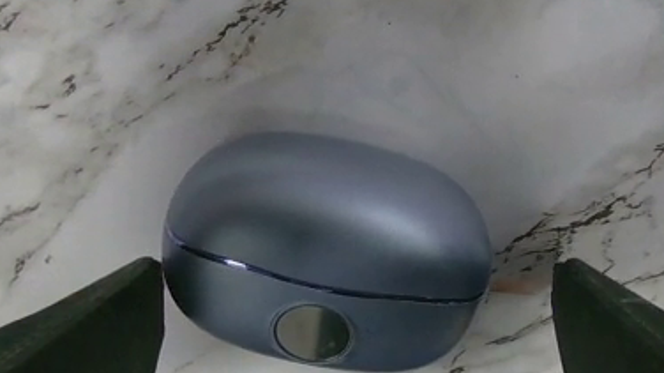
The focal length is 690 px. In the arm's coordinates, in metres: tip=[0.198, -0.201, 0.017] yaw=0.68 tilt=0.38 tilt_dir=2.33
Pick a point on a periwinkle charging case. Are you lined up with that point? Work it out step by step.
Periwinkle charging case: pixel (318, 250)
Where the gripper would land: (358, 274)
Error right in the picture ~ -0.005 m
Error up in the picture ~ 0.019 m
Picture right, in the arm's axes = (cos(yaw), sin(yaw)) = (cos(0.68), sin(0.68)) = (0.778, 0.629)
Picture up, in the arm's axes = (-sin(yaw), cos(yaw)) = (-0.629, 0.778)
Move = error right * picture right + error up * picture up = -0.005 * (0.778, 0.629) + 0.019 * (-0.629, 0.778) = (-0.016, 0.012) m
New position = tip + move = (0.198, -0.201) + (-0.016, 0.012) = (0.182, -0.189) m
Length of the move = sqrt((-0.016)**2 + 0.012**2) = 0.02000 m
Lined up (within 0.02 m)? 0.02000 >= 0.02, so no
